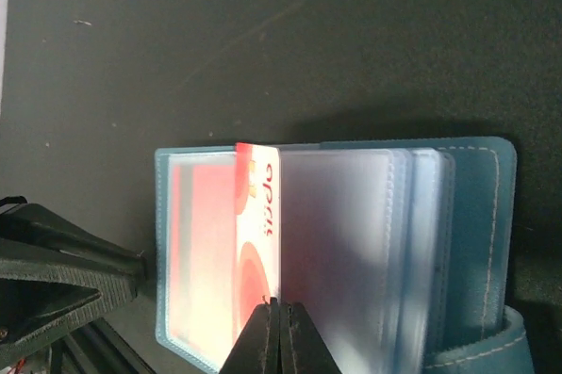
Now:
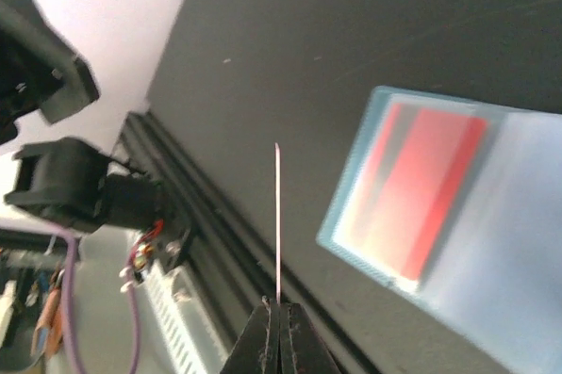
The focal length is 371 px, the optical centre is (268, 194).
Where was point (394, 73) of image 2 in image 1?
[175, 128]
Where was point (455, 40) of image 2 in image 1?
[213, 80]
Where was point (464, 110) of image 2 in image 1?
[230, 161]
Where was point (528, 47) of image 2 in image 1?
[270, 75]
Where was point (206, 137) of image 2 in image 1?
hidden
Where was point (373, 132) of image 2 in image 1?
[165, 203]
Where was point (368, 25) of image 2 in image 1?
[144, 80]
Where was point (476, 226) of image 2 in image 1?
hidden
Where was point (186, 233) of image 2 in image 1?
[50, 355]
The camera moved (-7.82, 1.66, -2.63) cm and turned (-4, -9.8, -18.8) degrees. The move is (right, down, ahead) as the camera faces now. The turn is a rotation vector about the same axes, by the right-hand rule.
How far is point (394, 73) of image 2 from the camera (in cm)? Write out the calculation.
Same point in image 1: (175, 128)
Lens distortion: small
Corrected for the turn = (175, 128) rotated by (4, 9.8, 18.8) degrees = (268, 87)
Parallax in x = 268 − 394 = -126 px
Pixels from centre = 268 − 268 = 0 px
Depth = (focal length × move right − pixels from centre × move ahead) ÷ parallax = (371 × (-7.82) − 0 × (-2.63)) ÷ (-126) = (-2901.22 − 0) ÷ (-126) = -2901.22 ÷ (-126) = 23.0 cm
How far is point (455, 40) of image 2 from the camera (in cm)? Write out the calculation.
Same point in image 1: (213, 80)
Lens distortion: small
Corrected for the turn = (213, 80) rotated by (4, 9.8, 18.8) degrees = (320, 50)
Parallax in x = 320 − 455 = -135 px
Pixels from centre = 320 − 268 = 52 px
Depth = (focal length × move right − pixels from centre × move ahead) ÷ parallax = (371 × (-7.82) − 52 × (-2.63)) ÷ (-135) = (-2901.22 − (-136.76)) ÷ (-135) = -2764.46 ÷ (-135) = 20.5 cm
